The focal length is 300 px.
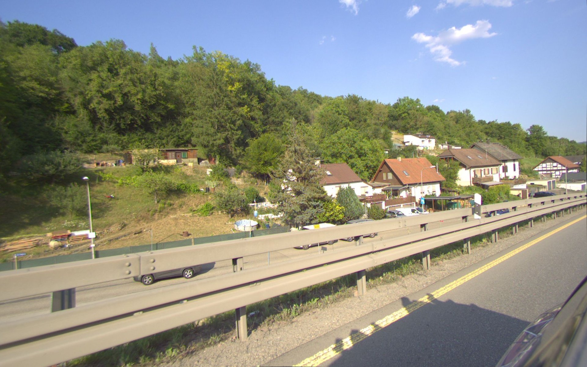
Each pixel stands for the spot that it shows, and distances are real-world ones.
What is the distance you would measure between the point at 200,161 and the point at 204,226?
21.3 meters

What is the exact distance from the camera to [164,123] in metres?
60.2

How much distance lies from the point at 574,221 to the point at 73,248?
35.6 meters

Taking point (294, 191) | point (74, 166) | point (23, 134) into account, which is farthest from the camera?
point (23, 134)

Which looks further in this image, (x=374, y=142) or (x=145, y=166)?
(x=374, y=142)

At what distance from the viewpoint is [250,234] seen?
98.1ft

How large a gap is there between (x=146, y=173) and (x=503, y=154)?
84.7 metres

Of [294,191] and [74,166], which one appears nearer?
[294,191]

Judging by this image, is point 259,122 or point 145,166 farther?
point 259,122

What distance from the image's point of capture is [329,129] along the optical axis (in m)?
78.8

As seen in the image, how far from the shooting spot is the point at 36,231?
2944 centimetres

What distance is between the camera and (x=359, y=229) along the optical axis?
3272 cm

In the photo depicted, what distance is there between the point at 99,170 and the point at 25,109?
1865cm

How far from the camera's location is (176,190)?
1731 inches

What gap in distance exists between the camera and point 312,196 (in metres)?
33.5

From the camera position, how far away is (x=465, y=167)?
197 ft

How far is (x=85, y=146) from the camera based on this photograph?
160 feet

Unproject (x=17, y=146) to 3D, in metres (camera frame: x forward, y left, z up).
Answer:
(38.33, 34.35, 4.07)

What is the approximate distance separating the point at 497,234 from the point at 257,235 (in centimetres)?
2440

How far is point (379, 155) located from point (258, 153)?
27011mm

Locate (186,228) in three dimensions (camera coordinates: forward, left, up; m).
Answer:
(36.61, 12.47, -5.65)

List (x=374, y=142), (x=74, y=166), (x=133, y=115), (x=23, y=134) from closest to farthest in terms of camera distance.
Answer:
(x=74, y=166) → (x=23, y=134) → (x=133, y=115) → (x=374, y=142)

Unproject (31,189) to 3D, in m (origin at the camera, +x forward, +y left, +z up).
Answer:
(35.80, 30.44, -1.04)
